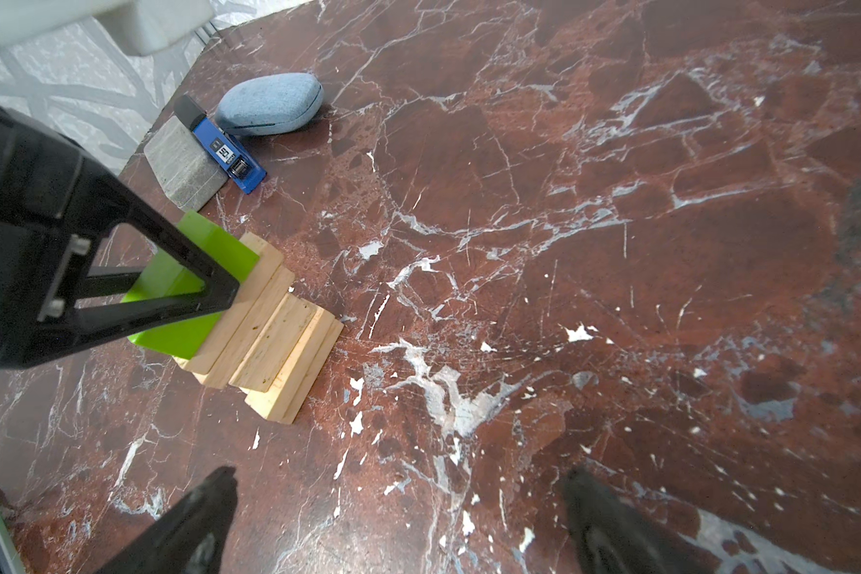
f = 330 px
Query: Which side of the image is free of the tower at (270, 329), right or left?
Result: Right
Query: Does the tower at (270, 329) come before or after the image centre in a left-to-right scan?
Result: Before
